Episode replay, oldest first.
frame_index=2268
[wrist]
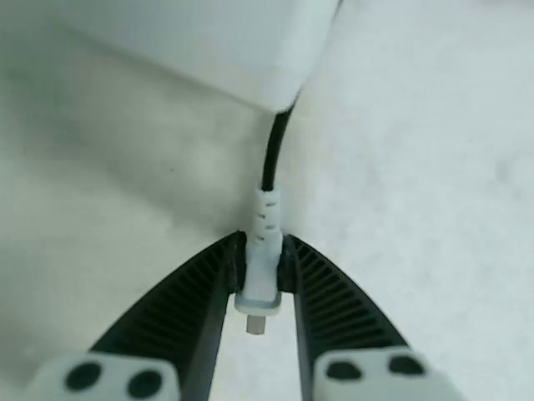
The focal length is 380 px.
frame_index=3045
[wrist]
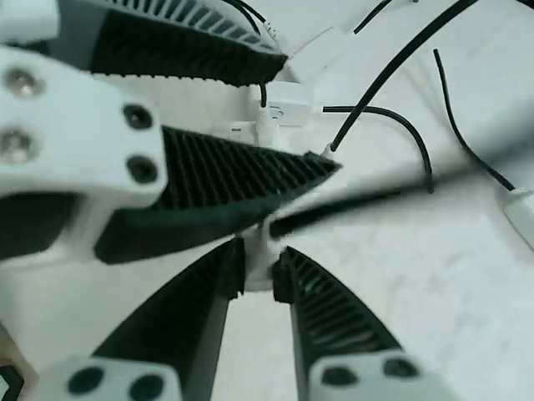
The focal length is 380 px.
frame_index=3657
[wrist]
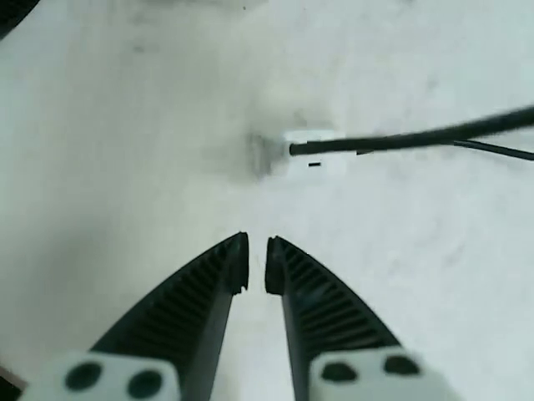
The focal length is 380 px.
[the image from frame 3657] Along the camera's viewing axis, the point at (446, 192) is 22.8 centimeters out.
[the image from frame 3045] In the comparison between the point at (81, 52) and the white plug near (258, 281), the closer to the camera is the point at (81, 52).
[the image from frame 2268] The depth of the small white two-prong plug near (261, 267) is 12.4 centimeters.
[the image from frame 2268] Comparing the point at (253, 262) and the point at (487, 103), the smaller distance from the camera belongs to the point at (487, 103).
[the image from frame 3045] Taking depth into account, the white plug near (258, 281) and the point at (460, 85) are 29.4 centimeters apart.
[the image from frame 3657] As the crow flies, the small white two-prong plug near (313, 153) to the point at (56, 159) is 14.1 centimeters.
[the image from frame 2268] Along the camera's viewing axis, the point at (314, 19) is 8.7 centimeters out.
